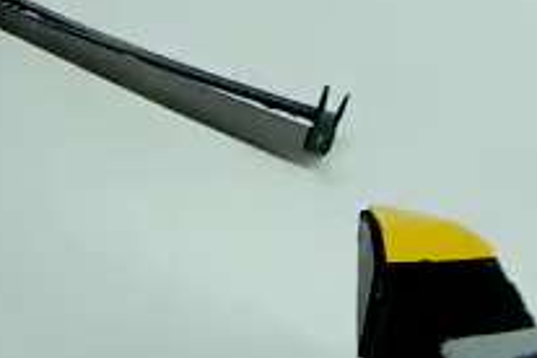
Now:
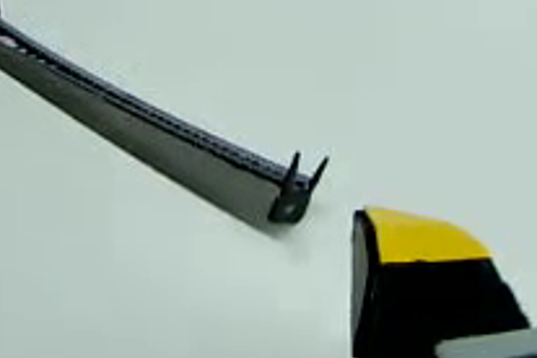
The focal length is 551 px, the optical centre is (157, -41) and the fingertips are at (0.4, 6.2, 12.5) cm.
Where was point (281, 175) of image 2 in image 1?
[311, 110]
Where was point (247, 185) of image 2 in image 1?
[278, 123]
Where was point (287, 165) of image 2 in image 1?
[315, 103]
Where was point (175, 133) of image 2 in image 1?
[208, 83]
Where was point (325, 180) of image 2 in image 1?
[348, 114]
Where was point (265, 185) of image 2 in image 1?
[296, 121]
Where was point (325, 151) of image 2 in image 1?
[348, 90]
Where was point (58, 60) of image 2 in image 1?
[82, 30]
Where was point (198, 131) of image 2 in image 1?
[228, 81]
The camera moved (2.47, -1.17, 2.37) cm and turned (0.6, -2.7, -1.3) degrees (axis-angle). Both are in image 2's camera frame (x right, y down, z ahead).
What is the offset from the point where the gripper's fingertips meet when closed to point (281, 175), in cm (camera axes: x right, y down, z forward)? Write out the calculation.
Match in image 1: (311, 110)
Lens distortion: large, but it mostly cancels out here
Without the rotation = (311, 110) rotated by (-0.6, 2.7, 1.3) degrees = (336, 122)
Shift in x = 336 - 281 = 55 px
Pixels from centre = 336 - 157 = 179 px
Depth = (focal length * move right - pixels from centre * move ahead) / shift = (551 * 2.47 - 179 * 2.37) / 55 = (1360.97 - 424.23) / 55 = 936.74 / 55 = 17.0 cm
Right of the camera: about 4.1 cm
Down from the camera: about 7.2 cm
From the fingertips = (right, down, depth) - fingertips = (4.1, 7.2, 17.0) - (0.4, 6.2, 12.5) = (3.7, 1.0, 4.5) cm
If I closed now, would that point be between the fingertips? no
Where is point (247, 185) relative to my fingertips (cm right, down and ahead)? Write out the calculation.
Match in image 1: (278, 123)
Lens distortion: large, but it mostly cancels out here
Without the rotation = (278, 123) rotated by (-0.6, 2.7, 1.3) degrees = (302, 134)
Shift in x = 302 - 247 = 55 px
Pixels from centre = 302 - 157 = 145 px
Depth = (focal length * move right - pixels from centre * move ahead) / shift = (551 * 2.47 - 145 * 2.37) / 55 = (1360.97 - 343.65) / 55 = 1017.32 / 55 = 18.5 cm
Right of the camera: about 3.3 cm
Down from the camera: about 8.2 cm
From the fingertips = (right, down, depth) - fingertips = (3.3, 8.2, 18.5) - (0.4, 6.2, 12.5) = (2.9, 2.0, 6.0) cm
If I closed now, would that point be between the fingertips? no
